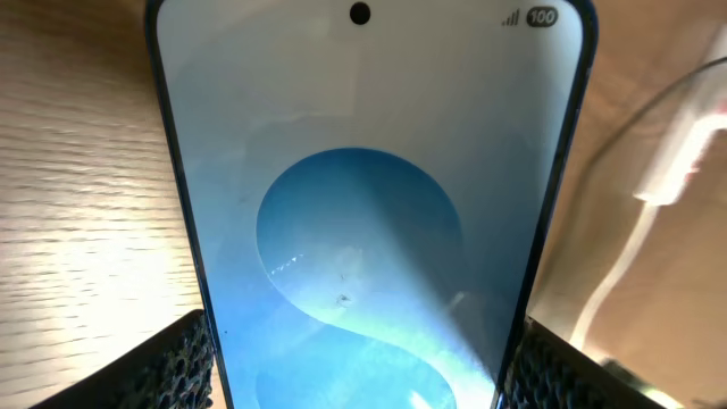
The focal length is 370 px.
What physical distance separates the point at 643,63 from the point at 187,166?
38.3 cm

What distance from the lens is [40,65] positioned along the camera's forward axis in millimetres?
106

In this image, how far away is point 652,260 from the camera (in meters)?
0.634

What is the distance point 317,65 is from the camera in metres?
0.063

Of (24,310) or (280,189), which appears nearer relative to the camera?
(280,189)

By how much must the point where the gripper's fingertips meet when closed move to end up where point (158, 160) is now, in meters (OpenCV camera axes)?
(-0.075, -0.050, 0.039)

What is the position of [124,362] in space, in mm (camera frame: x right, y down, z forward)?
(-43, 28, 65)

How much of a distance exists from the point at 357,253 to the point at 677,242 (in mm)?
838

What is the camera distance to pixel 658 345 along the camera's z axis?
85.6 cm

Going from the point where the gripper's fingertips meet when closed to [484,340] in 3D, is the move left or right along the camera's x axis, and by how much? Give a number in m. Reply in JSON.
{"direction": "right", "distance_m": 0.028}

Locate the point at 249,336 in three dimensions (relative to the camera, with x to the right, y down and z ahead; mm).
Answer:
(-27, 31, 86)

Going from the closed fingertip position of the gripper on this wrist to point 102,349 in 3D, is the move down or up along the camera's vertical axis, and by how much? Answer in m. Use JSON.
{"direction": "down", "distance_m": 0.026}

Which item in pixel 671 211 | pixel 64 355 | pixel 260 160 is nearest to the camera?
pixel 260 160

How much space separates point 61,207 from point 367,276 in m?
0.113

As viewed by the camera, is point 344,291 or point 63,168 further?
point 63,168

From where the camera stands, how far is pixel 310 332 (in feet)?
0.278

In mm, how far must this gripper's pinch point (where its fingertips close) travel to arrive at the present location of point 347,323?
14

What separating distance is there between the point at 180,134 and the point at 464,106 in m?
0.052

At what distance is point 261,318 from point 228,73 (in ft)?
0.172

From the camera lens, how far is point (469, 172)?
69mm

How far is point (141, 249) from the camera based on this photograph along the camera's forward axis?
0.471 feet

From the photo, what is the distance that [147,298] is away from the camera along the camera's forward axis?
154 mm

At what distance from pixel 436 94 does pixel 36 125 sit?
4.78 inches

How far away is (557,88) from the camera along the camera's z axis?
0.205 feet

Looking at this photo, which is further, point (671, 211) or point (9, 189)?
point (671, 211)

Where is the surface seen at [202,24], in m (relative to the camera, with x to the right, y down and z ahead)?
(-0.027, -0.030, 0.061)

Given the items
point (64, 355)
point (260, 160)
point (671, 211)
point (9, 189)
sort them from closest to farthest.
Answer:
point (260, 160) < point (9, 189) < point (64, 355) < point (671, 211)
